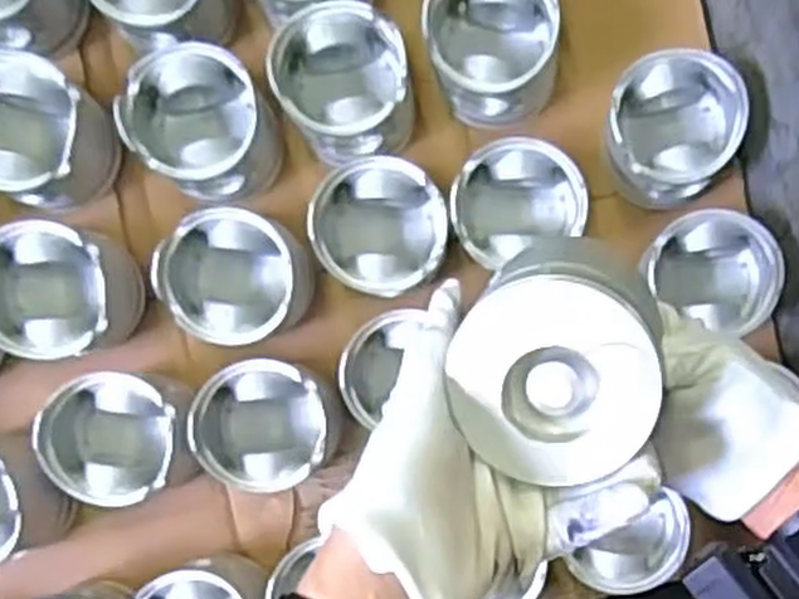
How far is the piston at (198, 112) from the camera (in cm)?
68.3
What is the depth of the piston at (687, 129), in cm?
68.7
